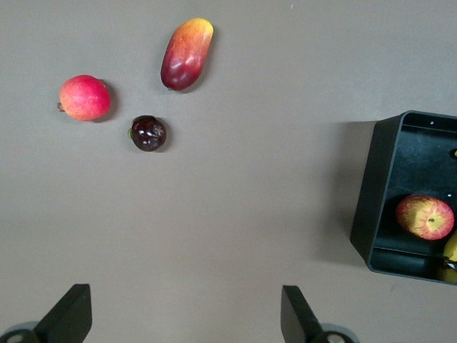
**Sweeping upward from the bottom border of the picture, would the red-and-yellow mango-like fruit near (x=185, y=55) be reached after the dark plum near (x=147, y=132)?**
yes

**Scanning the photo from top to bottom, which of the apple near (x=424, y=215) or the red-and-yellow mango-like fruit near (x=185, y=55) would you reach last?**
the apple

**In a frame centered on the red-and-yellow mango-like fruit near (x=185, y=55) with image x pointing right, is the x coordinate of the apple near (x=424, y=215) positive or negative?**
positive

**Suppose the planner flips the frame vertically. Which side, left or right, holds the apple near (x=424, y=215)?**
right

